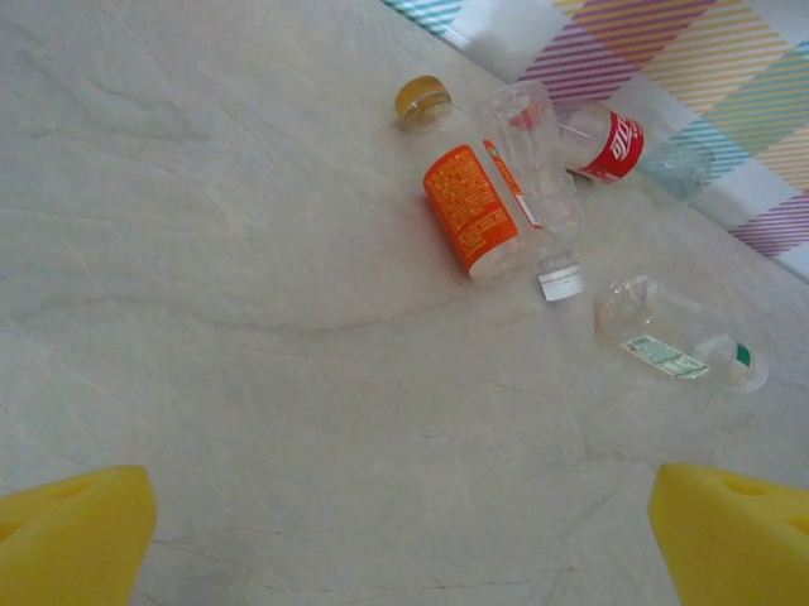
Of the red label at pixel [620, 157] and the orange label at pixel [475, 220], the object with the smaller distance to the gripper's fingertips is the orange label.
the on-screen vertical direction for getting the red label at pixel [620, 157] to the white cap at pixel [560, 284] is down
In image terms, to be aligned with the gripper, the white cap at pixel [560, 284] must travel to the left.
